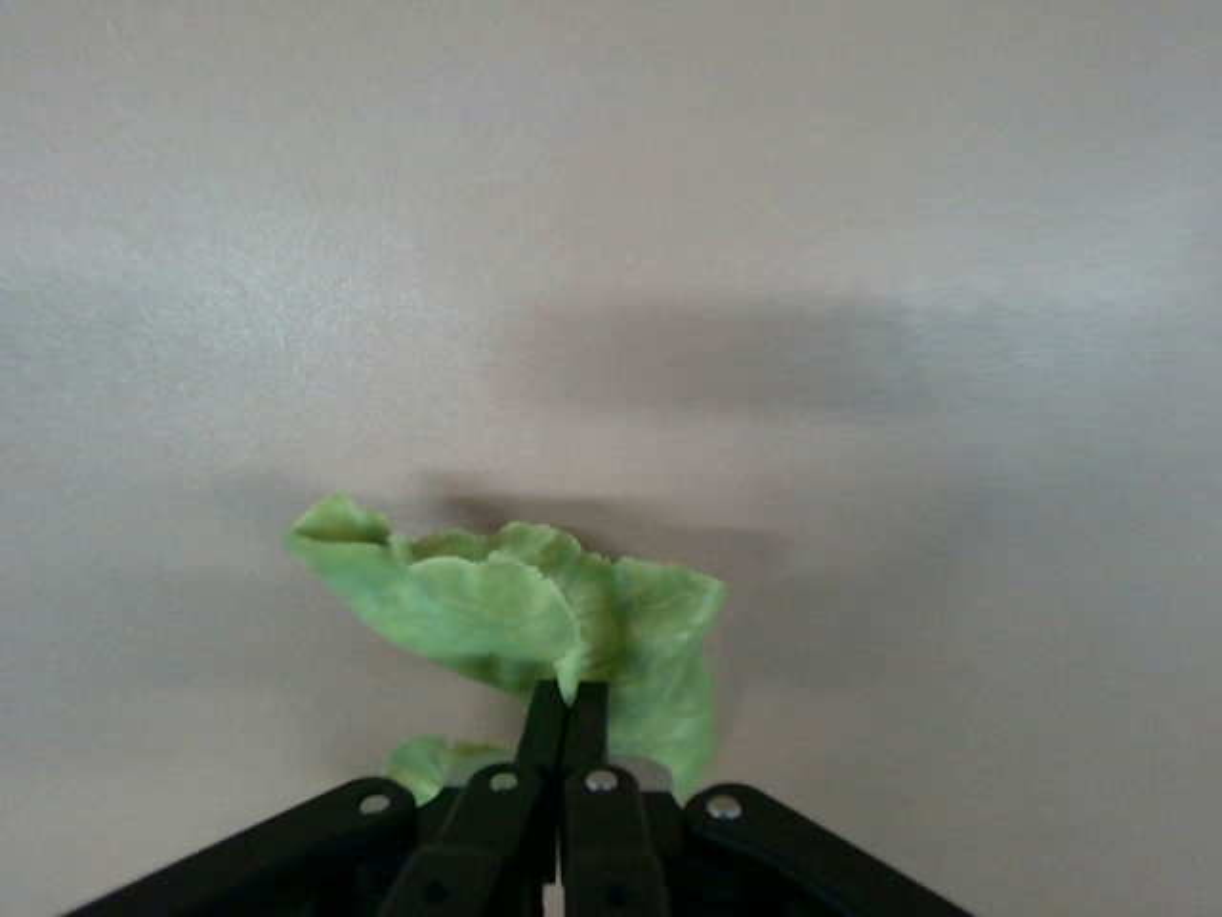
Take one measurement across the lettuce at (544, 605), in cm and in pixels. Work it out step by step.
Actual size ≈ 10.1 cm
Edge pixels: (337, 495), (711, 694)
Apparent size = √((711 - 337)² + (694 - 495)²) = 424 px
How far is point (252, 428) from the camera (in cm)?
21.1
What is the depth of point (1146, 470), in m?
0.23
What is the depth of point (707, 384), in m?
0.22
